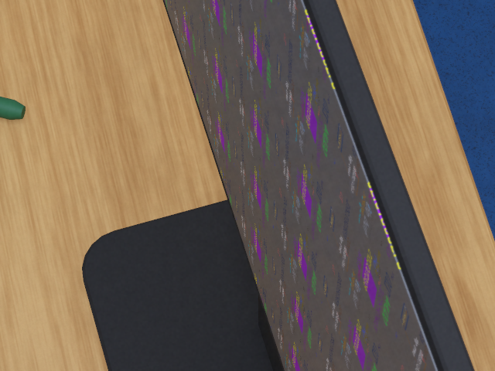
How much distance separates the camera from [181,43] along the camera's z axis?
90.8cm

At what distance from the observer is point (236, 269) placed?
101.9 centimetres

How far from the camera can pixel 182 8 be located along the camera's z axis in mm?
857

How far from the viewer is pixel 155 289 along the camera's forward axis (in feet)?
3.327

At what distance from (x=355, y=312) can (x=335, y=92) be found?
0.332 ft

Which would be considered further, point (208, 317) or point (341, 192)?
point (208, 317)

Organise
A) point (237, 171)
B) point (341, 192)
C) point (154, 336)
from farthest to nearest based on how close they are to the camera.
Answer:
point (154, 336), point (237, 171), point (341, 192)

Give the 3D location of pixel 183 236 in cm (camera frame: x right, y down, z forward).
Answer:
(-3.8, 3.1, 102.8)

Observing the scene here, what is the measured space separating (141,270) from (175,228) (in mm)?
34

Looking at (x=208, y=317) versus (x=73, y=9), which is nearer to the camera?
(x=208, y=317)

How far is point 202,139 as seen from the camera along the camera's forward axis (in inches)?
42.01

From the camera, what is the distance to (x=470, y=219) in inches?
41.08

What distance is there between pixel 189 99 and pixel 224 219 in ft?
0.295

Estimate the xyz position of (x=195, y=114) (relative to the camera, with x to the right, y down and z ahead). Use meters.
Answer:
(-0.032, -0.044, 1.074)

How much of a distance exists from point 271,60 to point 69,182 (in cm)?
45.0

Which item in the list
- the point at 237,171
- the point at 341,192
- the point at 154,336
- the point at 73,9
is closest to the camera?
the point at 341,192

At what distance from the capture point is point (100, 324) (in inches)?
39.57

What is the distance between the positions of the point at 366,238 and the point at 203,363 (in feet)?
1.564

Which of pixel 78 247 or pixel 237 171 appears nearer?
pixel 237 171

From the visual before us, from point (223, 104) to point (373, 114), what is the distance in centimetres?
29.7

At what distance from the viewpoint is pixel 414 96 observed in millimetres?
1079

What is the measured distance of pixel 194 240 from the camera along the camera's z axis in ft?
3.370

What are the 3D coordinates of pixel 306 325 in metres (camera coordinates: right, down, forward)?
(0.025, 0.058, 0.721)
